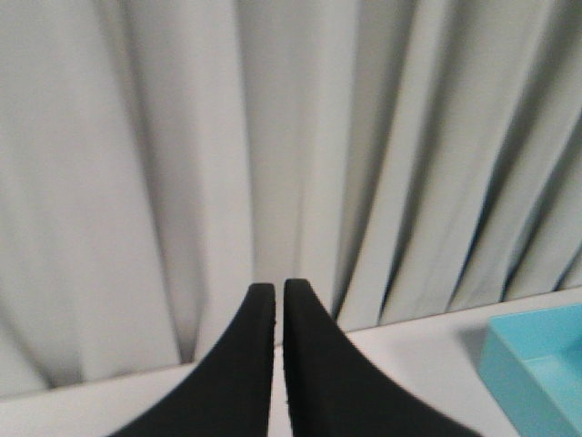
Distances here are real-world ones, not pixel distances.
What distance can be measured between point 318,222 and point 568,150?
38.6 cm

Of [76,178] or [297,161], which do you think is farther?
[297,161]

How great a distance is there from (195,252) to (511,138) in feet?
1.406

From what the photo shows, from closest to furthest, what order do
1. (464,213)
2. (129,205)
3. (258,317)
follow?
1. (258,317)
2. (129,205)
3. (464,213)

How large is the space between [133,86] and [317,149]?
18.6 cm

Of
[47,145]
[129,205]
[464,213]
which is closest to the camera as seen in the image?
[47,145]

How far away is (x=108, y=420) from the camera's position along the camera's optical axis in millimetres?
568

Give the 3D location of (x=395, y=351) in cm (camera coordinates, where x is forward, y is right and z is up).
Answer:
(67.5, 15.6, -23.1)

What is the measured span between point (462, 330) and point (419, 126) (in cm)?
38.5

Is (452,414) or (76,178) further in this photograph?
(452,414)

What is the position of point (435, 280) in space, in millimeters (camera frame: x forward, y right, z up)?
(669, 215, -123)

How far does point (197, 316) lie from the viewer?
57.9 centimetres

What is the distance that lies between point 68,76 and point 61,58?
14 mm

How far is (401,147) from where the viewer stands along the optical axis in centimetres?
49.3

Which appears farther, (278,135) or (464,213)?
(464,213)

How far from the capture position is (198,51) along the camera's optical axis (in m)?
0.374

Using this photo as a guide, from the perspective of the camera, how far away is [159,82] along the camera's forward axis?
0.402m

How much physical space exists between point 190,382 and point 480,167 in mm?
538

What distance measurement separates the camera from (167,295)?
1.794ft

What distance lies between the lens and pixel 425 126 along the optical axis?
20.71 inches

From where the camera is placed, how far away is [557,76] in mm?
521

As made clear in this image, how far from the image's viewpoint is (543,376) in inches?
25.03

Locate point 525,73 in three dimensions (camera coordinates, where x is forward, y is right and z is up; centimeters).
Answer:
(48.1, 25.0, 13.4)
